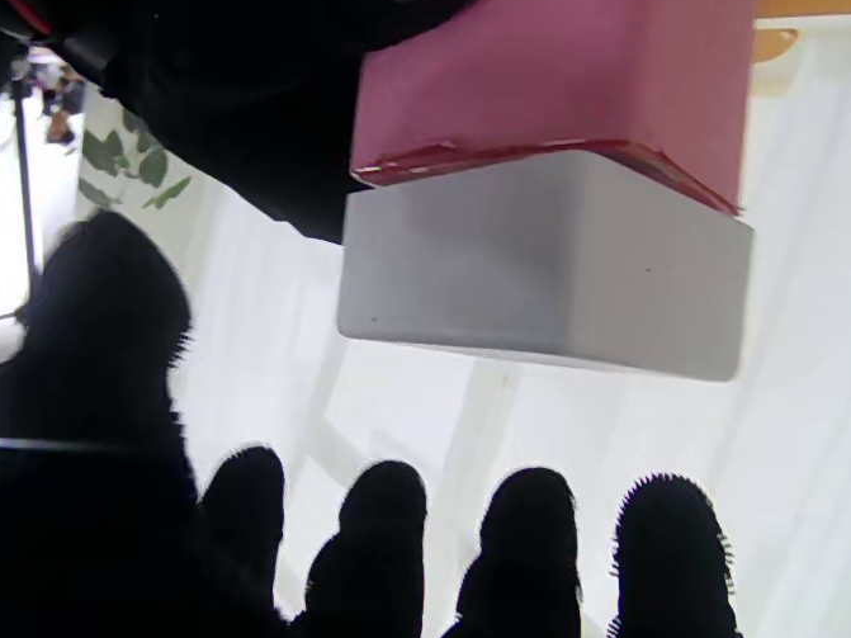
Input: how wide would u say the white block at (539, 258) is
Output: 3.1 cm
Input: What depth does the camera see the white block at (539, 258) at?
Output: 10.5 cm
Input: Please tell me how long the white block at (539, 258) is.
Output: 7.3 cm
